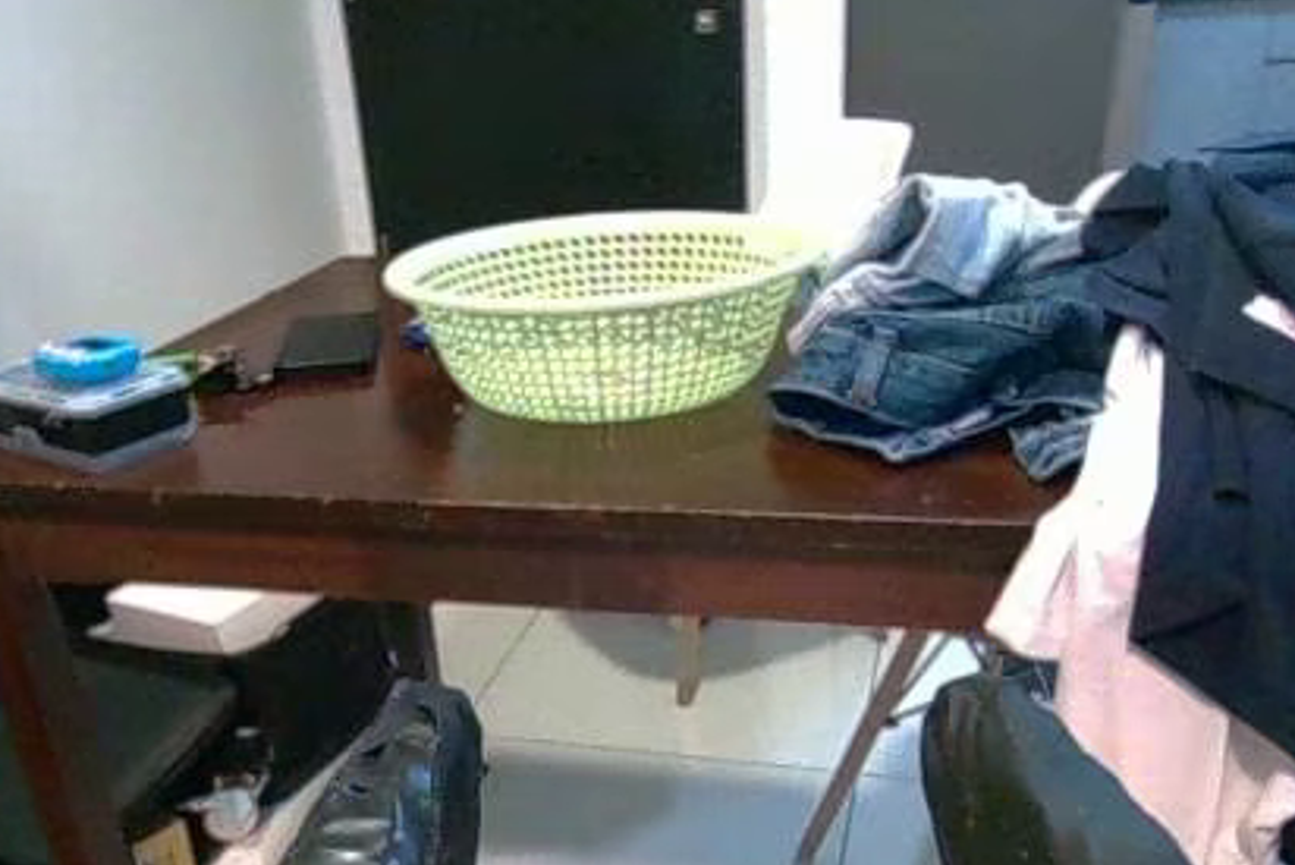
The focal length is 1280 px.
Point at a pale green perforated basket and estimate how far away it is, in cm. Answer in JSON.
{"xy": [595, 316], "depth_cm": 72.6}
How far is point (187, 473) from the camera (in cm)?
78.5
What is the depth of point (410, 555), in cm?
73.3
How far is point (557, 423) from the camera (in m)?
0.796
